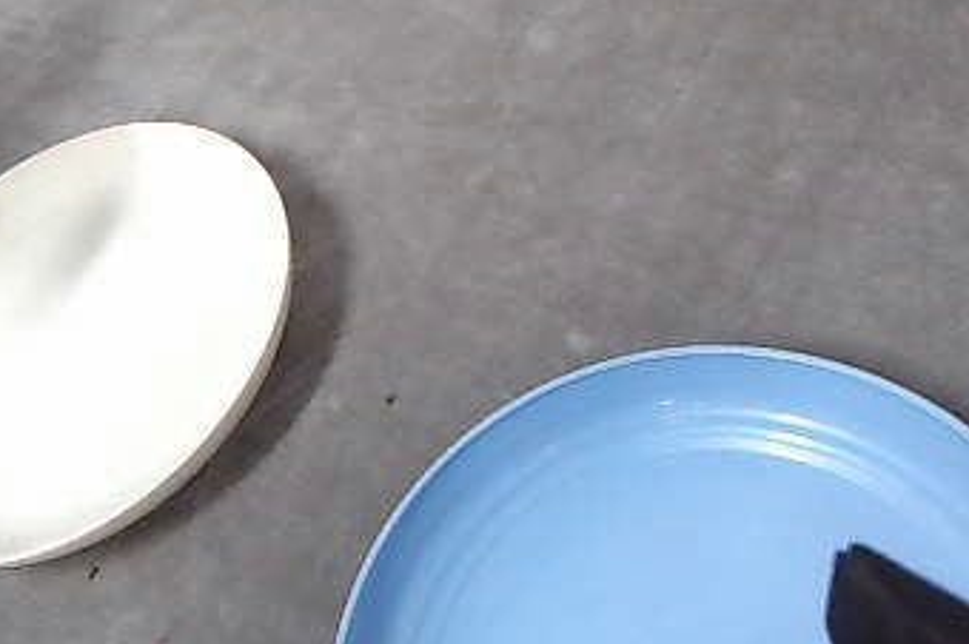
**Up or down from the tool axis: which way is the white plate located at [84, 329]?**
Down.

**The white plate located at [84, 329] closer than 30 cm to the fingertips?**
No.

